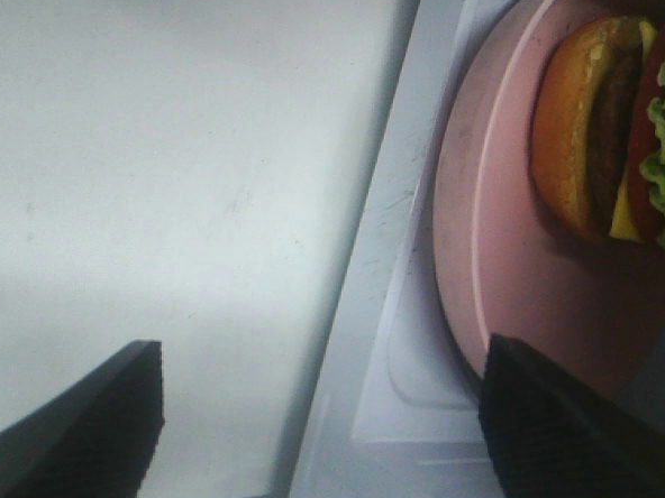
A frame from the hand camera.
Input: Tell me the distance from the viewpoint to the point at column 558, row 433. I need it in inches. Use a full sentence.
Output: The camera sees the point at column 558, row 433 at a depth of 3.6 inches.
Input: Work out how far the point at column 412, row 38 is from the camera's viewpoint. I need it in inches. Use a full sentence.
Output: Looking through the camera, the point at column 412, row 38 is about 10.0 inches away.
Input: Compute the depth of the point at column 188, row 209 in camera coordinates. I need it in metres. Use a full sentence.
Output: From where the picture was taken, the point at column 188, row 209 is about 0.221 metres away.
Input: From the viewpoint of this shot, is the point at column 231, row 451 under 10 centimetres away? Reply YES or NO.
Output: NO
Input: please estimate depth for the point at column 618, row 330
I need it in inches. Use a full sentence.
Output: The point at column 618, row 330 lies at roughly 12.6 inches from the camera.
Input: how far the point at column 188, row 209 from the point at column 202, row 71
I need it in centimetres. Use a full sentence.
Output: The direct distance between the point at column 188, row 209 and the point at column 202, row 71 works out to 5.4 centimetres.
